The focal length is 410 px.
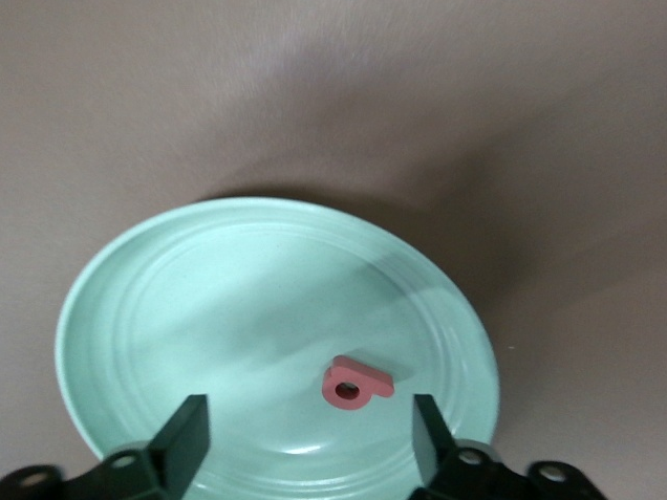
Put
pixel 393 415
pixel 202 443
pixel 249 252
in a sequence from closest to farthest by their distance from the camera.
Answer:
pixel 202 443 < pixel 249 252 < pixel 393 415

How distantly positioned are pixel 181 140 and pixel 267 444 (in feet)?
0.528

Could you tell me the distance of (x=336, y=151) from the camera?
163 mm

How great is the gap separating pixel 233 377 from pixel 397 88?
6.08 inches

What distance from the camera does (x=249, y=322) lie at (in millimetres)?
191

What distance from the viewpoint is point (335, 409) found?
0.206m

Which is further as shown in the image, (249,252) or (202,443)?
(249,252)

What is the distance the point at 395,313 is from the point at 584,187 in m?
0.092

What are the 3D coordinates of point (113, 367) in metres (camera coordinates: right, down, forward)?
(-0.107, 0.057, 0.196)

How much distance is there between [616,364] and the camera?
19.0cm

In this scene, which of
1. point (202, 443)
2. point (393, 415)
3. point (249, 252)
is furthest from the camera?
point (393, 415)

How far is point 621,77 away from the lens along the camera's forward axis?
0.475ft

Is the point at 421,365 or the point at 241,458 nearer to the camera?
the point at 421,365

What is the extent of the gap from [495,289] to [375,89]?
100mm

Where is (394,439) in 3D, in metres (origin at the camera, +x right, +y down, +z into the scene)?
(0.032, 0.098, 0.208)

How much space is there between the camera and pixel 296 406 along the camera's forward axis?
0.207 metres

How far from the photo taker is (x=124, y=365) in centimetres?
19.8

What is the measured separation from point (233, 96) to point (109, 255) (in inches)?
3.10

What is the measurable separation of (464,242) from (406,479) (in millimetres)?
129

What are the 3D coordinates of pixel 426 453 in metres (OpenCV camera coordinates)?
(0.029, 0.065, 0.127)

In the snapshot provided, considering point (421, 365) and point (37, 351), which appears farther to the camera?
point (37, 351)

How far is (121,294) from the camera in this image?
18.0 centimetres

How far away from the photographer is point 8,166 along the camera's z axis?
177 mm
